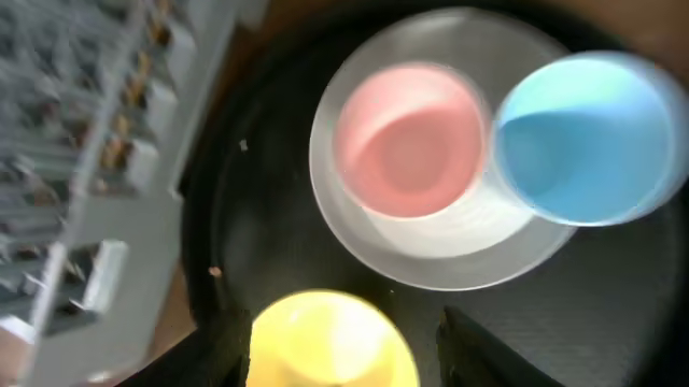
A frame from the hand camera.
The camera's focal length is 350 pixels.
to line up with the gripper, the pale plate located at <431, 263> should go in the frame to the left.
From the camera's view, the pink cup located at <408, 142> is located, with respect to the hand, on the right.
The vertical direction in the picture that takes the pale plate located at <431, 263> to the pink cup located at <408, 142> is up.
